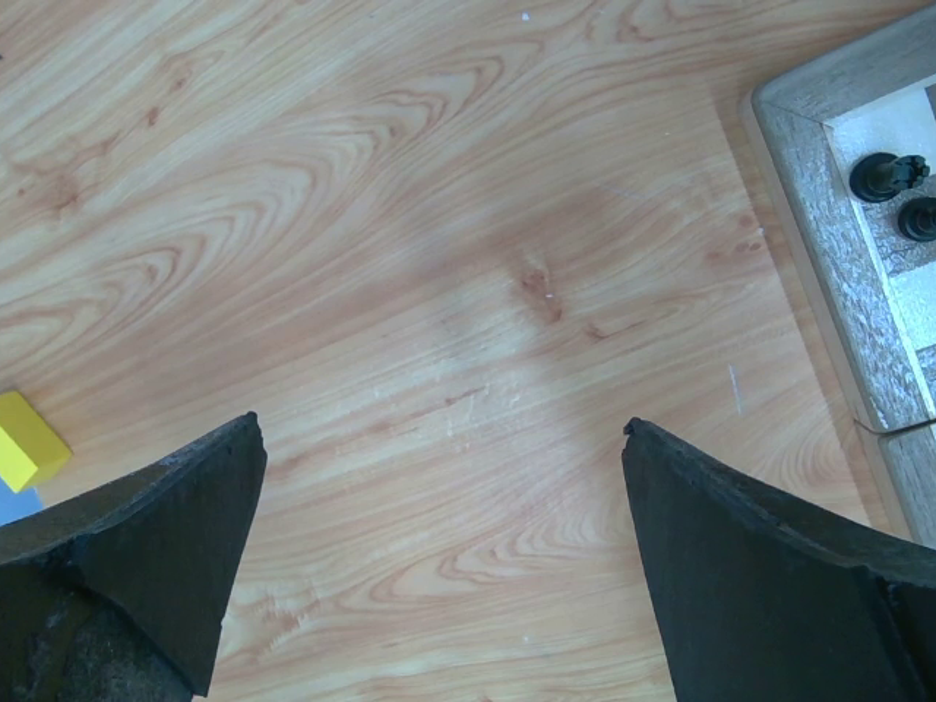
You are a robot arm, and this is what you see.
How far in front of the tool tip does the yellow block sit along the gripper's axis, ignoring sideways offset? Answer: 9.7 centimeters
Relative to where the hand is now, is the yellow block left or right? Answer: left
